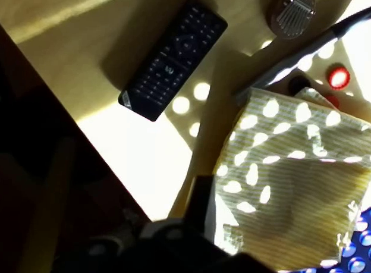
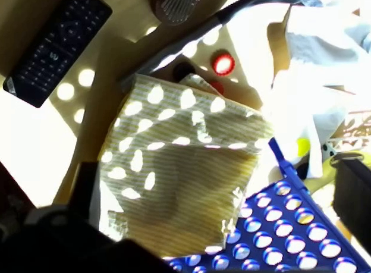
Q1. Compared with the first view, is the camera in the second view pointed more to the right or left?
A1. Right

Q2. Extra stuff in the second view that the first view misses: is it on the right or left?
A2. Right

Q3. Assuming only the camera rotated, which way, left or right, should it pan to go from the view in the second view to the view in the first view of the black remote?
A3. Left

